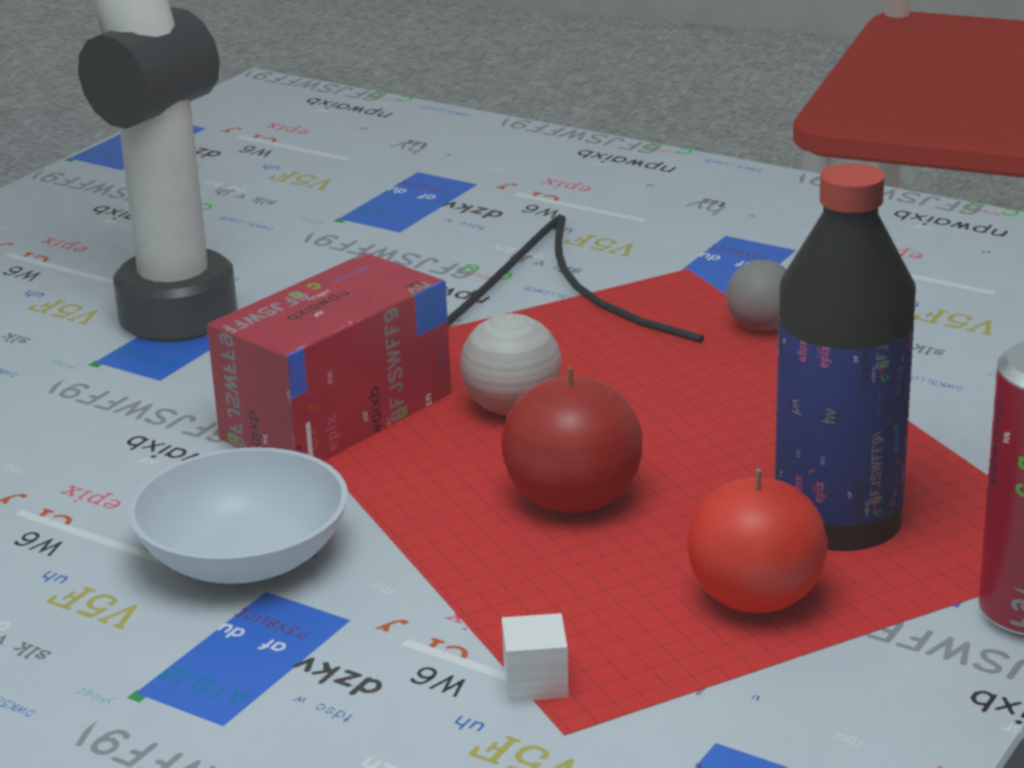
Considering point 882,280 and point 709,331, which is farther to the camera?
point 709,331

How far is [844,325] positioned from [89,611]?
0.39 m

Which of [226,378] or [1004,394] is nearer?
[1004,394]

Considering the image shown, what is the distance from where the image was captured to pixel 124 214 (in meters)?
1.49

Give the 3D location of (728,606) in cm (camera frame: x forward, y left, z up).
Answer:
(101.1, -10.2, -10.5)

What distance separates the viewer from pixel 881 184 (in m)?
1.00

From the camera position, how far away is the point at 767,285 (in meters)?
1.26

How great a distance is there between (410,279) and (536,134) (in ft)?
1.40

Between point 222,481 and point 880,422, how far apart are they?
339 millimetres

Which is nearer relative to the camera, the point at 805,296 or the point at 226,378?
the point at 805,296

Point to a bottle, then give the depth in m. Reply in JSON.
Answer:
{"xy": [846, 364], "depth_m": 1.015}

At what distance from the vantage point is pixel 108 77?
1235 millimetres

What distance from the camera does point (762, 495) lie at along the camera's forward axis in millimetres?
995

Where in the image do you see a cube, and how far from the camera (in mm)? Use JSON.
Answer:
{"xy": [535, 657], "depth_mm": 950}

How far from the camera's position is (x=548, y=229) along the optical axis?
4.677ft

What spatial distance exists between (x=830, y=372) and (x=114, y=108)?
1.540ft

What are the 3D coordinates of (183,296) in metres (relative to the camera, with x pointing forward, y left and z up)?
(1.286, 0.198, 0.053)

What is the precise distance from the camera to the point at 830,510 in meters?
1.05

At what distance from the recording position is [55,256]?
4.672ft
